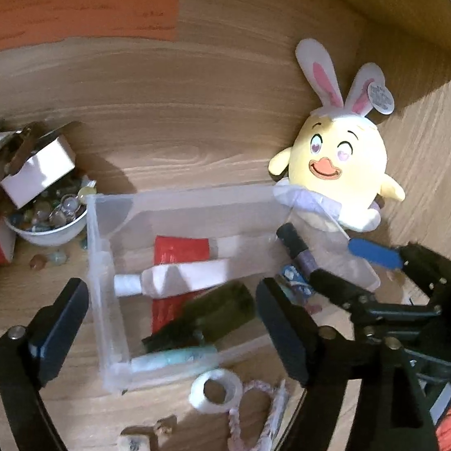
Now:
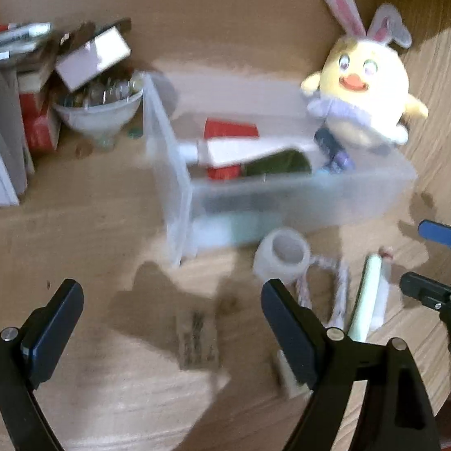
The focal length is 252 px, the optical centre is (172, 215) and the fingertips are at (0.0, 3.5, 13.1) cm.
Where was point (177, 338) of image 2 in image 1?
out of view
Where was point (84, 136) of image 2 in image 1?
[38, 248]
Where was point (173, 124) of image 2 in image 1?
[118, 246]
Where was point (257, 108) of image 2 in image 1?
[213, 217]
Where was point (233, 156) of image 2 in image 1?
[177, 289]
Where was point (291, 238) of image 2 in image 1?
[221, 381]
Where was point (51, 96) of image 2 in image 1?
[2, 210]
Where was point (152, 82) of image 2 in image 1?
[94, 207]
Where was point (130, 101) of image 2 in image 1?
[75, 221]
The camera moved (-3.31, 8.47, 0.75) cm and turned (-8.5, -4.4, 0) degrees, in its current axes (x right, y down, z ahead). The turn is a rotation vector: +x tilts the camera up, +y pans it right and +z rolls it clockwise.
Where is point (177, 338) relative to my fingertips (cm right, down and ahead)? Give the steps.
Match in image 1: out of view, so can't triangulate
Estimated depth ≈ 14.4 cm
Right of the camera ≈ 0.3 cm
Down from the camera ≈ 7.7 cm
From the fingertips = (right, down, depth) - fingertips = (0.3, 7.7, 14.4) - (0.0, 3.5, 13.1) = (0.3, 4.2, 1.3) cm
Between the fingers? no
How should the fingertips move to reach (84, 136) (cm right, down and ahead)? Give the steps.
Match in image 1: (38, 248)
Lens distortion: too large to triangulate
Estimated depth ≈ 26.5 cm
Right of the camera ≈ -10.0 cm
Down from the camera ≈ -8.9 cm
From the fingertips = (right, down, depth) - fingertips = (-10.0, -8.9, 26.5) - (0.0, 3.5, 13.1) = (-10.0, -12.4, 13.4) cm
Between the fingers? no
